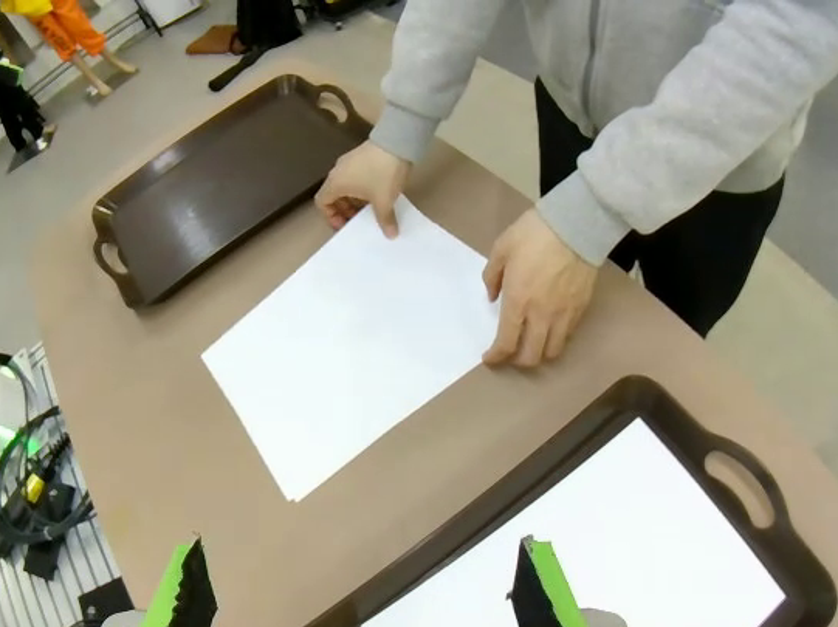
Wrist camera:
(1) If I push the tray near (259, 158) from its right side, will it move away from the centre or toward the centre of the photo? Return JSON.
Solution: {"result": "away from the centre"}
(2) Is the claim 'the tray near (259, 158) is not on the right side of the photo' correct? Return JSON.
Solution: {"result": "yes"}
